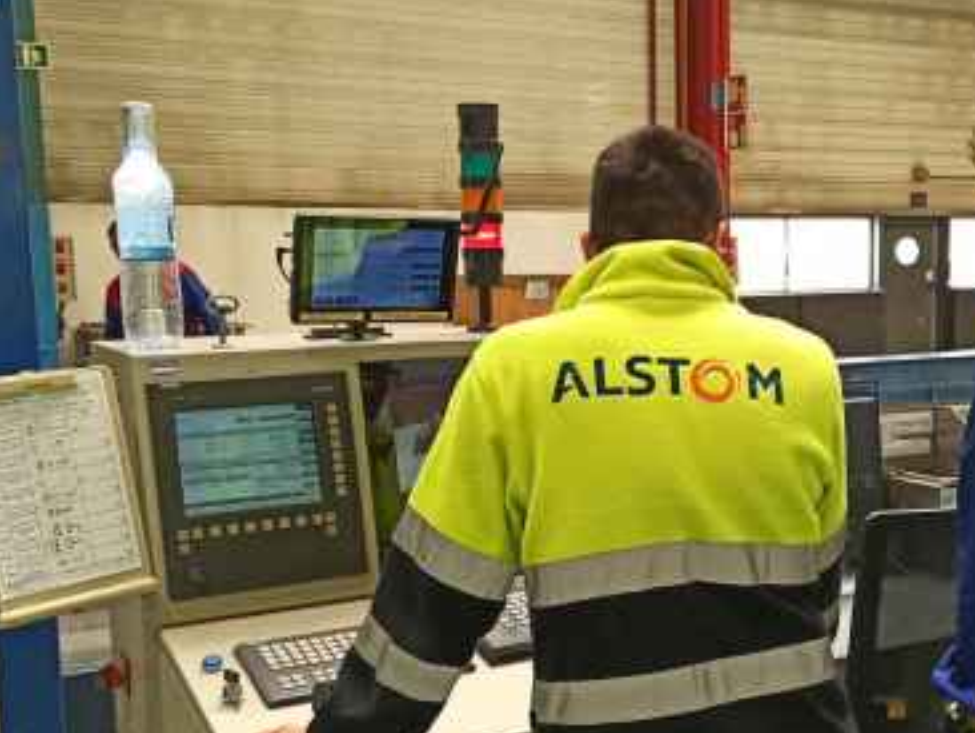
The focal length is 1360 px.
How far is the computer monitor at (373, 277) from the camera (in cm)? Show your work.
Endpoints: (288, 276), (456, 276)
Actual span ≈ 27.2 cm
Span in pixels = 456 − 288 = 168 px
Distance = focal length × actual span ÷ span in pixels = 1360 × 27.2 ÷ 168 = 220.2 cm
